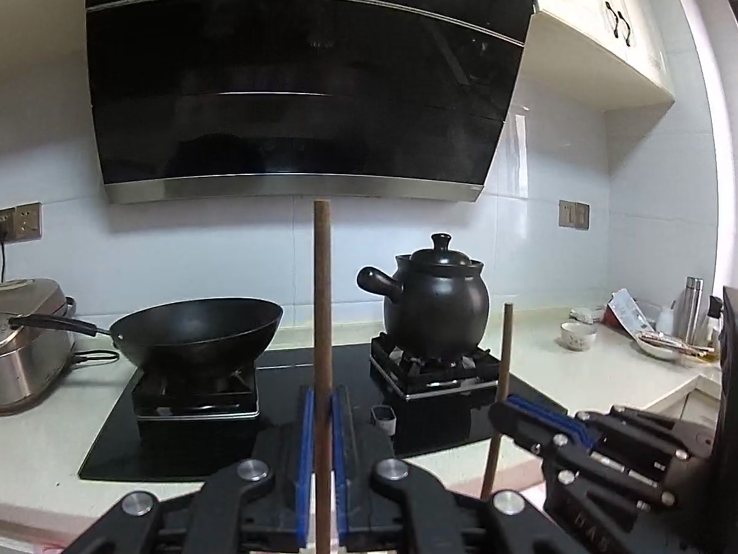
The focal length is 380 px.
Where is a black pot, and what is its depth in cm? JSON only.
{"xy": [437, 298], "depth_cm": 62.9}
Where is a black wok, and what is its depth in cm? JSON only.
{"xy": [218, 345], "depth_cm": 51.7}
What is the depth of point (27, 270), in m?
0.766
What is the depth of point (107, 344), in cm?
85.3
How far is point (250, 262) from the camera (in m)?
0.898
